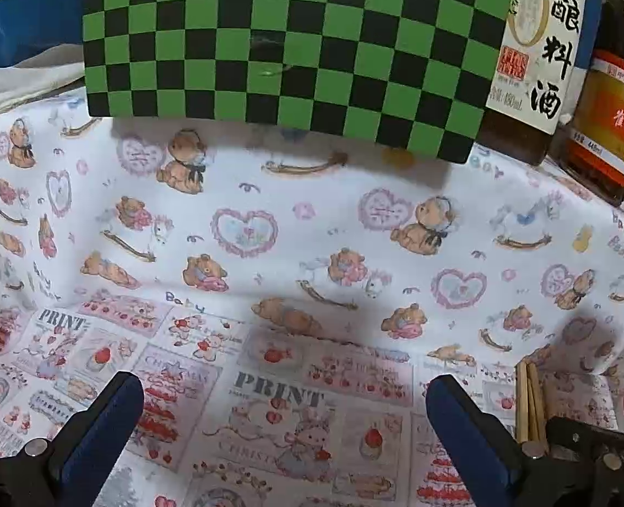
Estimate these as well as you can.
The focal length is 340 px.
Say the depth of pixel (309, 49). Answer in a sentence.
It's roughly 109 mm from the lens.
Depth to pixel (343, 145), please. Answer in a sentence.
I'd say 152 mm.
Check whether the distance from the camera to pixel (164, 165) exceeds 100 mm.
yep
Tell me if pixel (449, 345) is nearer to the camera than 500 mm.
yep
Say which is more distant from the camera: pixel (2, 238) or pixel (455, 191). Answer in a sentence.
Pixel (2, 238) is more distant.
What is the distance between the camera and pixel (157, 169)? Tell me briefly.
Around 166 mm.
